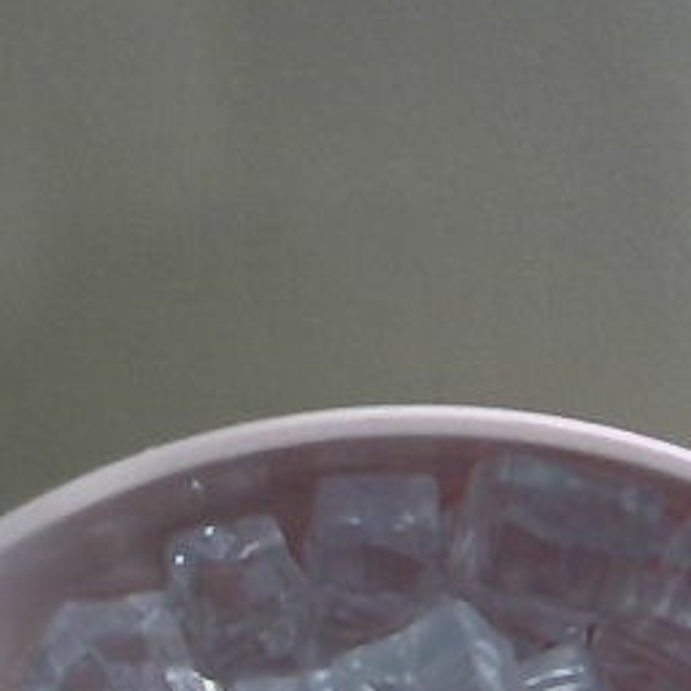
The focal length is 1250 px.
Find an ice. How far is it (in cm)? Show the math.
Position in the image: (241, 595)
Edges: (226, 523), (259, 674)
Apparent span = √((259 − 226)² + (674 − 523)²) = 155 px
Real span ≈ 2.4 cm
Distance from the camera = focal length × real span ÷ apparent span = 1250 × 2.4 ÷ 155 = 19.4 cm
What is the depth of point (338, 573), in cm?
19.9
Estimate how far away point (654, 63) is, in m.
0.248
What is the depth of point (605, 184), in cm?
24.8
